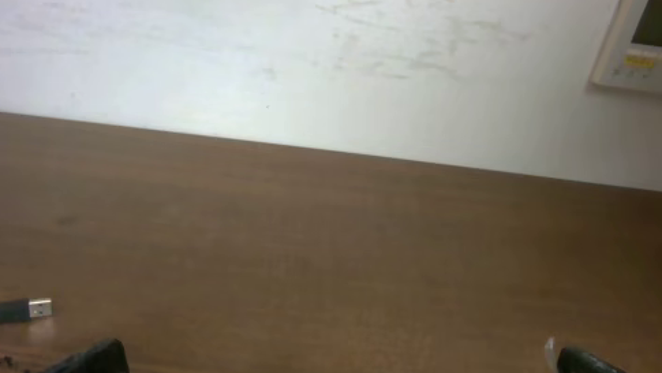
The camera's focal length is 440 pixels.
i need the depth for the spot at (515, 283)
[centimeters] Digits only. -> 40.2
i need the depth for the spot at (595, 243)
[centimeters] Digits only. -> 48.1
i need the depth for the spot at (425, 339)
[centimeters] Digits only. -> 32.9
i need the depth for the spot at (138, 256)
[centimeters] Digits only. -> 38.1
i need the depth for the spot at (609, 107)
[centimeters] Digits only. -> 58.5
